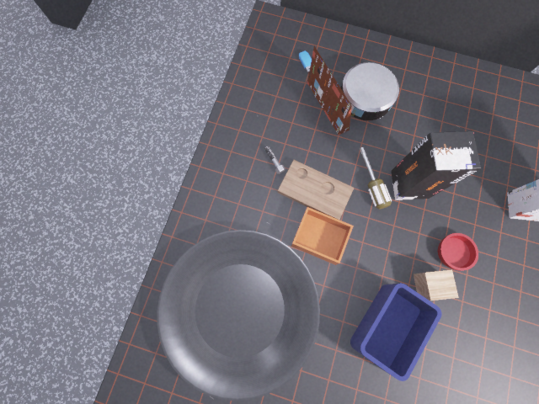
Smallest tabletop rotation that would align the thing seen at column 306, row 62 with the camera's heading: 25°
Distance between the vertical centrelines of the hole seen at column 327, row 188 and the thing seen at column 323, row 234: 3 inches
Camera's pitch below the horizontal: 75°
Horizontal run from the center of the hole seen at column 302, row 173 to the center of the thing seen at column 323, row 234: 4 inches
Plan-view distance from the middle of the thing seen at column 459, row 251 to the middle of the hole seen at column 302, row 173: 9 inches
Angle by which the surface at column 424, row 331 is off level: 89°
